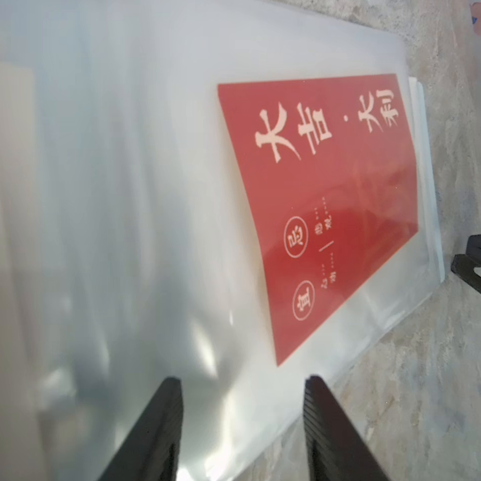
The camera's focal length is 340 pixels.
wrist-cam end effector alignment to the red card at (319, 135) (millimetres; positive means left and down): (-32, -46)
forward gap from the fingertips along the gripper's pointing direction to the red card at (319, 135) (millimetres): 77
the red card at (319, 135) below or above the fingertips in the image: above
